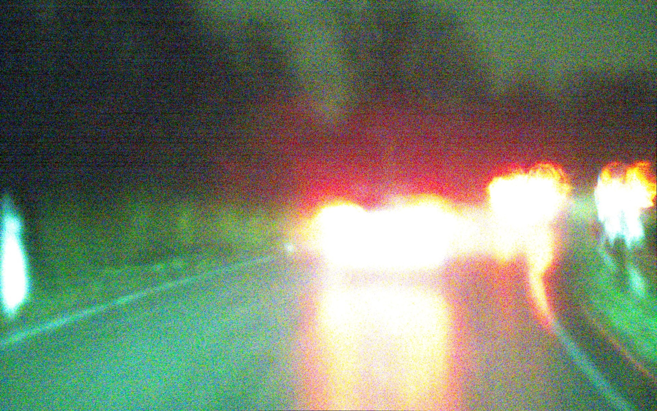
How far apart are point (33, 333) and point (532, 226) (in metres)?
28.3

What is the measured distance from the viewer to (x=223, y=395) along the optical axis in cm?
824

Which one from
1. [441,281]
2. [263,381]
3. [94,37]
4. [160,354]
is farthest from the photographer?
[94,37]

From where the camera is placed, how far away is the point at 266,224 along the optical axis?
39.5 metres

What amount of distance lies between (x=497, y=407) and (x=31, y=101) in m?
17.0

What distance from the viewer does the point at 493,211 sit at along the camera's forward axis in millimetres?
38139

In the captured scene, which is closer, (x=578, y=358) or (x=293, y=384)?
(x=293, y=384)

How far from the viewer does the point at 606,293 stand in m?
14.7

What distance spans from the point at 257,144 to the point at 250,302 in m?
22.0

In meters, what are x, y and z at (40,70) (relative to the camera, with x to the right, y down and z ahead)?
(-5.77, -2.62, 23.70)

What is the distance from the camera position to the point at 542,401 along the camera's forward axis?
8.28 meters

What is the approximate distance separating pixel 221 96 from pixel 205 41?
6.95 feet

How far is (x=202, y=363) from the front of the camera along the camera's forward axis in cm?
969

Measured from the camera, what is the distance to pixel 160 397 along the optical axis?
801cm

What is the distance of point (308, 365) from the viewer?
9.49m

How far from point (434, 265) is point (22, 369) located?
26.8ft

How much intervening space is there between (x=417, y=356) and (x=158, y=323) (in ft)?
11.1

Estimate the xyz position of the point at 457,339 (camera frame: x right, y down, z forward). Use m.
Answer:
(1.26, 1.32, 11.25)

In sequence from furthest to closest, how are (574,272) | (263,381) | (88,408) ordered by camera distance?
(574,272), (263,381), (88,408)

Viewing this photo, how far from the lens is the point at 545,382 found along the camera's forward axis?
900cm

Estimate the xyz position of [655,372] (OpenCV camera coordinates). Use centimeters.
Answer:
(269, 139, 960)

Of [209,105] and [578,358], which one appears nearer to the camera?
[578,358]

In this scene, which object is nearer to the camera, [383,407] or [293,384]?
[383,407]
